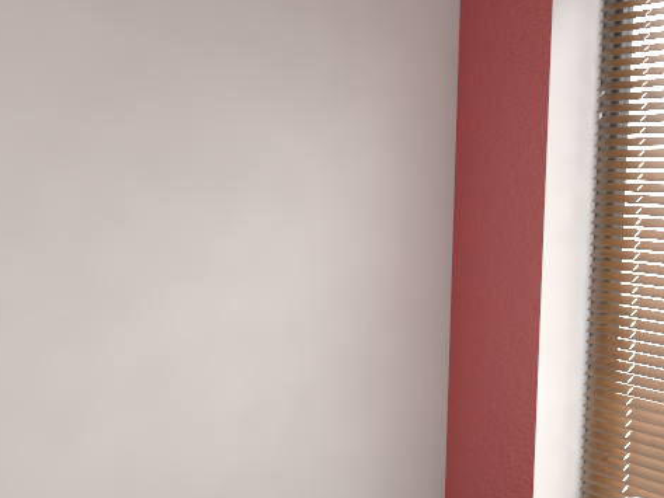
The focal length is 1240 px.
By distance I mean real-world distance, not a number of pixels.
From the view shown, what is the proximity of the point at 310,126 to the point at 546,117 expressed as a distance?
76cm

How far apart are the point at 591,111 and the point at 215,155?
121 cm

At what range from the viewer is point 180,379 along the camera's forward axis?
12.8ft

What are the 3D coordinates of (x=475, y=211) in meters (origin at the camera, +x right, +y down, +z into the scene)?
(0.49, -0.13, 4.28)

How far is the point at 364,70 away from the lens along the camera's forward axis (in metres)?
4.18

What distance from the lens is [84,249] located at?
3739mm

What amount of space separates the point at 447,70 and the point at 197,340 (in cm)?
128

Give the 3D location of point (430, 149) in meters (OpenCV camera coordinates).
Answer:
(0.34, -0.34, 4.32)

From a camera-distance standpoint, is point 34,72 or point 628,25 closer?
point 34,72

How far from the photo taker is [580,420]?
13.4ft

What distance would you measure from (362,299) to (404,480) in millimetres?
677

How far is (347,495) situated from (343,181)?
108 cm

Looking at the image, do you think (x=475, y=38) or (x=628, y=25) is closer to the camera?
(x=628, y=25)

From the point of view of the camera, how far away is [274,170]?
13.2ft

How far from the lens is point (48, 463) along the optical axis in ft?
12.2

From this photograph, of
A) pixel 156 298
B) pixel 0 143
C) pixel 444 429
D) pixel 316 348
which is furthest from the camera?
pixel 444 429

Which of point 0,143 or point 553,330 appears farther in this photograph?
point 553,330

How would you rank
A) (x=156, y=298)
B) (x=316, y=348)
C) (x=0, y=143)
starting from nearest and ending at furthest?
(x=0, y=143), (x=156, y=298), (x=316, y=348)

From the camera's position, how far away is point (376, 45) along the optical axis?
165 inches

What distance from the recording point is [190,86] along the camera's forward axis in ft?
12.7

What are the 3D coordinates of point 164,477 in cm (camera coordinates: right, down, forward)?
(-53, 73, 391)

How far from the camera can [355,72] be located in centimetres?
416

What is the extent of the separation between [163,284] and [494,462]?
4.20ft
